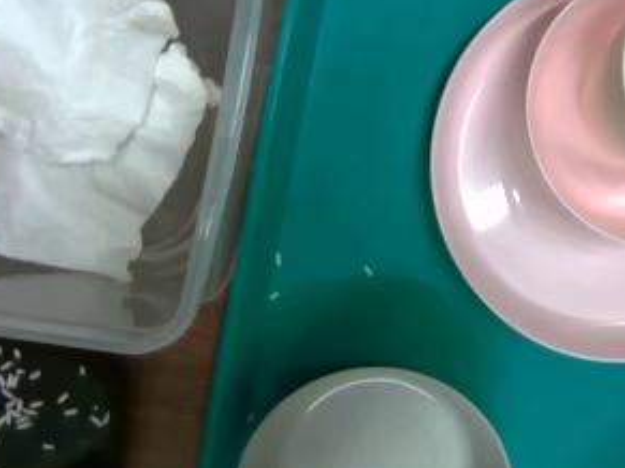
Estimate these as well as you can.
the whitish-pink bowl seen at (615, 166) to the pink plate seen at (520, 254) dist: 6cm
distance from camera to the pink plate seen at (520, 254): 33cm
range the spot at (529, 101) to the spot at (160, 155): 17cm
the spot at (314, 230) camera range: 34cm
